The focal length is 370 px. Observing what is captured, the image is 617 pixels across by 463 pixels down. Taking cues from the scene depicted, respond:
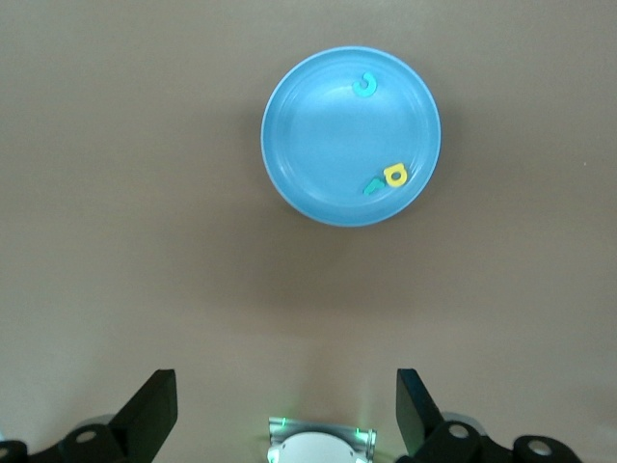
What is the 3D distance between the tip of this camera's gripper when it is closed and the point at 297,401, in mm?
527

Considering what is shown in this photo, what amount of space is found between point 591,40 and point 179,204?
1.614 ft

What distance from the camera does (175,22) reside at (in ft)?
1.30

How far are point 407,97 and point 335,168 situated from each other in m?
0.11

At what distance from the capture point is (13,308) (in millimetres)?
610

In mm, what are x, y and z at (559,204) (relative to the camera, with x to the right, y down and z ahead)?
(296, -38, 442)

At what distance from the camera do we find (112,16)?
0.40m

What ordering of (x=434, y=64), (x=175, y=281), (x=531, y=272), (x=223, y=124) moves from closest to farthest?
(x=434, y=64) → (x=223, y=124) → (x=531, y=272) → (x=175, y=281)

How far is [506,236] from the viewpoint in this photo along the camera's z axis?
46.8 cm

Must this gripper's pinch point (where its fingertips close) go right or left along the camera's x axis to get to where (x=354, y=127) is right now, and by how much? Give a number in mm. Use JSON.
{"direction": "right", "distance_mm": 59}

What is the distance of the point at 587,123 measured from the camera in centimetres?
40.0

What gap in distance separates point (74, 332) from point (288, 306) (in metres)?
0.37

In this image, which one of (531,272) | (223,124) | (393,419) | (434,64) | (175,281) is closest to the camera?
(434,64)

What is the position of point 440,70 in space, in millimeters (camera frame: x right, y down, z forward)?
(136, -174, 392)

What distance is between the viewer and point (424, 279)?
50.7cm

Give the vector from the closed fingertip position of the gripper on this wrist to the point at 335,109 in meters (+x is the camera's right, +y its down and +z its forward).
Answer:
(0.038, -0.203, 0.251)

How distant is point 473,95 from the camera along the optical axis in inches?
15.70

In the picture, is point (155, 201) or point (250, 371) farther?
point (250, 371)

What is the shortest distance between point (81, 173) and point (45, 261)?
0.17 m

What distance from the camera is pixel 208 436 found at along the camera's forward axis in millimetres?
713

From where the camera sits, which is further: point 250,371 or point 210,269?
point 250,371

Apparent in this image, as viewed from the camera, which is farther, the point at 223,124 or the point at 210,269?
the point at 210,269

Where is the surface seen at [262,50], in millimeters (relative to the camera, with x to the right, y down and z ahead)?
(-53, -199, 400)

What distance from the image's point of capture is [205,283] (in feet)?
1.79

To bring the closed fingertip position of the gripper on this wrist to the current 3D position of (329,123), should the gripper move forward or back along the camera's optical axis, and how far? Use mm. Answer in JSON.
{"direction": "forward", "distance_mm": 259}

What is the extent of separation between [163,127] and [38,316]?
1.363 feet

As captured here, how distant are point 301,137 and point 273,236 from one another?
140 millimetres
